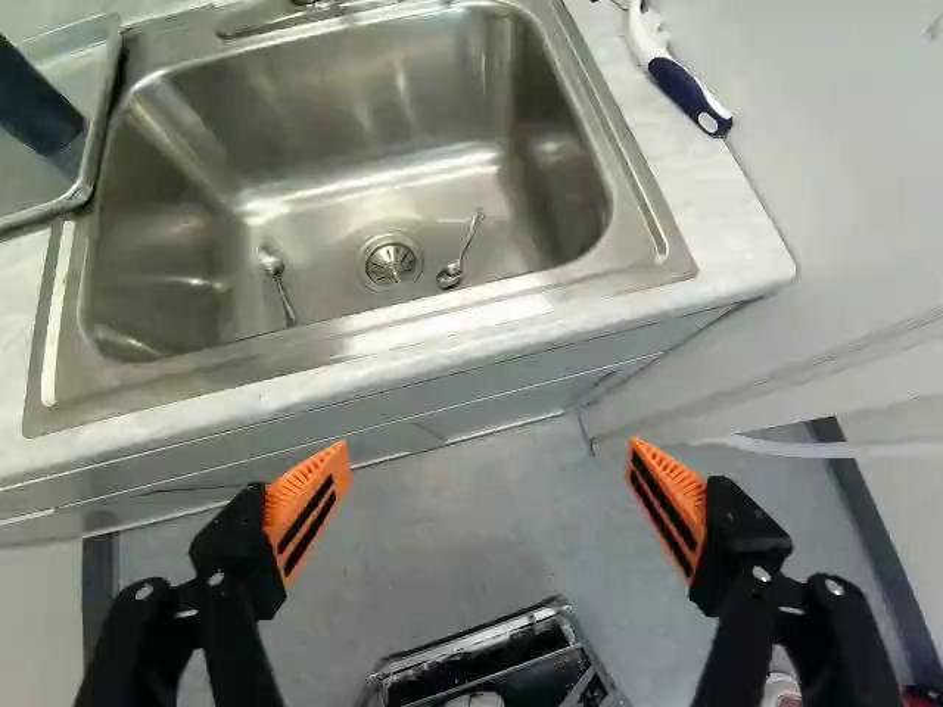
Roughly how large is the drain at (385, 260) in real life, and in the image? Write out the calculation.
Actual size ~ 9.3 cm
Edge pixels: (364, 265), (420, 253)
Size in the image = sqrt((420 - 364)**2 + (265 - 253)**2) = 57 px
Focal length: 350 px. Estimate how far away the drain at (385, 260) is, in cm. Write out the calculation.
Distance = focal length * actual size / size in the image = 350 * 9.3 / 57 = 57.1 cm
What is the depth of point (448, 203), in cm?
60.2
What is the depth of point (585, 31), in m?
0.423
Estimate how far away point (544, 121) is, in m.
0.464
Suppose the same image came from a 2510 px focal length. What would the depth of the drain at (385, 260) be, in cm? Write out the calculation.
Distance = focal length * actual size / size in the image = 2510 * 9.3 / 57 = 409.5 cm
